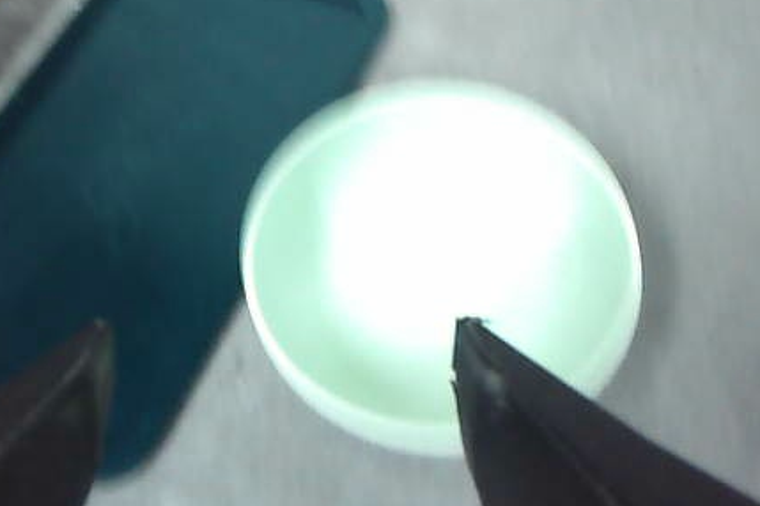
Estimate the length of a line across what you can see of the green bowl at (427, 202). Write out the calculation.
Physical span ≈ 14.7 cm
Opposite edges: (261, 337), (617, 183)
Apparent span = √((617 − 261)² + (337 − 183)²) = 388 px
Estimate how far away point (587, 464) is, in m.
0.082
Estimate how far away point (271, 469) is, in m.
0.309
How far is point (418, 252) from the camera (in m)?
0.342
